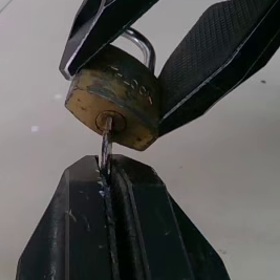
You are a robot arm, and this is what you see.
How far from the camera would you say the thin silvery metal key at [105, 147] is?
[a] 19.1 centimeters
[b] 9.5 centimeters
[b]
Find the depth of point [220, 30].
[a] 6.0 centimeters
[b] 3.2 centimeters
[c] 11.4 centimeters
[c]
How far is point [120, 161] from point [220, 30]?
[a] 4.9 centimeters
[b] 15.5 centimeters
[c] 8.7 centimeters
[a]
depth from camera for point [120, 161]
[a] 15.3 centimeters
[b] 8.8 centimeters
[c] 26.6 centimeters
[b]
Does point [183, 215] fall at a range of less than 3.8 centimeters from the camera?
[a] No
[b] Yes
[a]
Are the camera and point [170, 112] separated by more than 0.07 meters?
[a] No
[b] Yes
[b]
